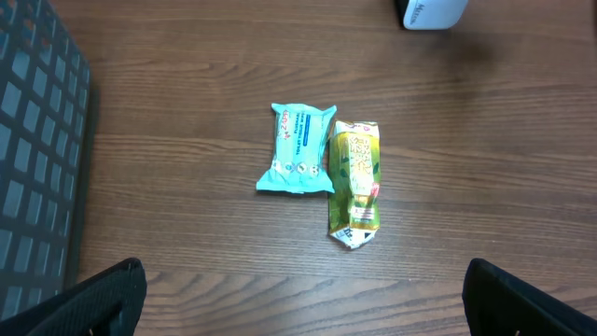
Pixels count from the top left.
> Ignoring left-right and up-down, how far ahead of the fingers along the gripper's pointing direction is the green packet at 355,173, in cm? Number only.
21
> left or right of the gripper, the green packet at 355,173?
right
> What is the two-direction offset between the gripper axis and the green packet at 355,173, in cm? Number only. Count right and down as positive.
(6, 7)
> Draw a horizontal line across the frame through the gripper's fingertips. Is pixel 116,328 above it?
no
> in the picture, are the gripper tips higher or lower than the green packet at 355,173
lower
